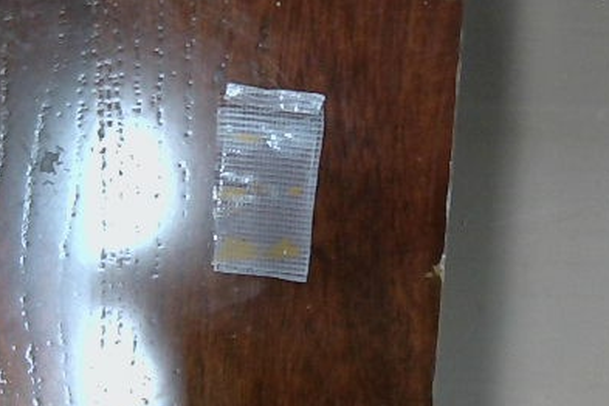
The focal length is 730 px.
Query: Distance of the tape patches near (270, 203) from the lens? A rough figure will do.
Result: around 23 centimetres
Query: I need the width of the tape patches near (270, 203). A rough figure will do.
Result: around 3 centimetres
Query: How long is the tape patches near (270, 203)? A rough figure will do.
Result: around 6 centimetres
